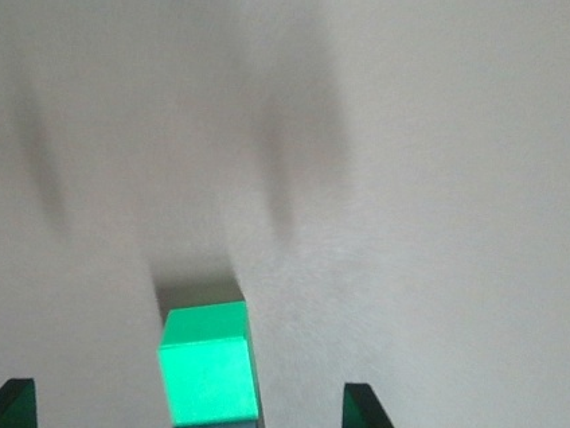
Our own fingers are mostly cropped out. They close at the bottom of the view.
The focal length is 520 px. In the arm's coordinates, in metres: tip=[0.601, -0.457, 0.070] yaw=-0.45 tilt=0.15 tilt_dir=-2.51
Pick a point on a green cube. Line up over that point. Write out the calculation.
Green cube: pixel (209, 381)
Going straight down, the gripper lands at: (192, 405)
Gap right in the image ≈ 0.005 m
Gap up in the image ≈ 0.008 m
Image right, in the arm's axes = (cos(yaw), sin(yaw)) = (cos(-0.45), sin(-0.45)) = (0.900, -0.435)
Image up, in the arm's axes = (-sin(yaw), cos(yaw)) = (0.435, 0.900)
Move = gap right * image right + gap up * image up = 0.005 * (0.900, -0.435) + 0.008 * (0.435, 0.900) = (0.008, 0.005) m
Goal = tip + move = (0.601, -0.457) + (0.008, 0.005) = (0.609, -0.452) m
Distance to move = sqrt(0.008^2 + 0.005^2) = 0.009 m
Lined up to begin with (within 0.02 m)? 0.009 < 0.02, so yes
